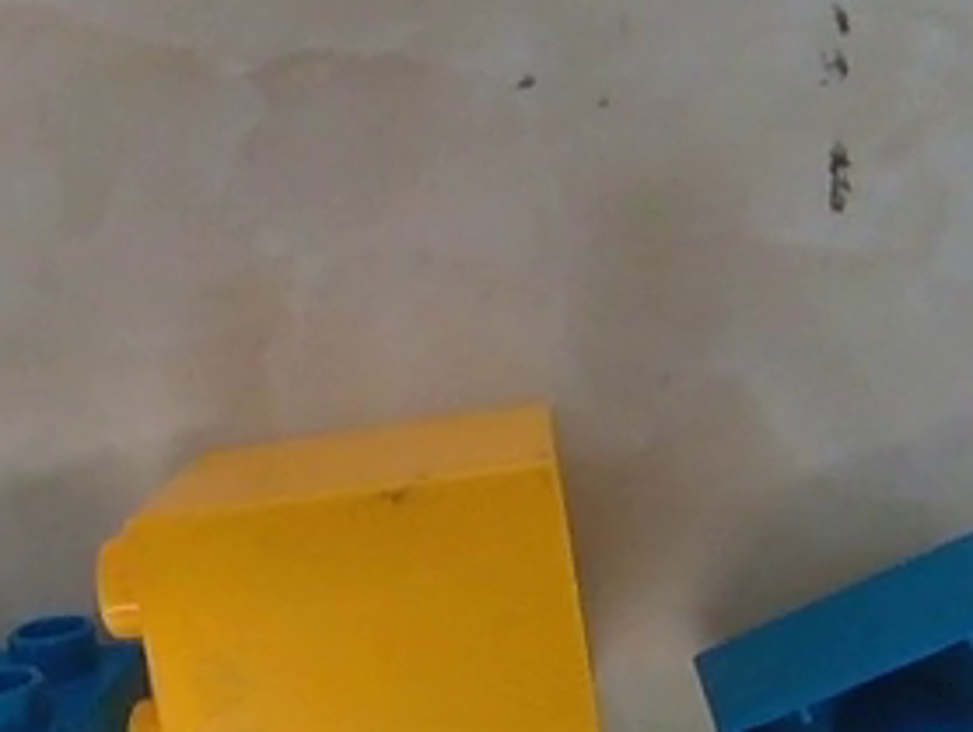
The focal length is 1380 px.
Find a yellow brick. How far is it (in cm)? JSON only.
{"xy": [355, 618], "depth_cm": 11.9}
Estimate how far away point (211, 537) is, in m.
0.120
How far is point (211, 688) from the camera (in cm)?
12.1
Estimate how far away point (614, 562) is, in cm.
14.8
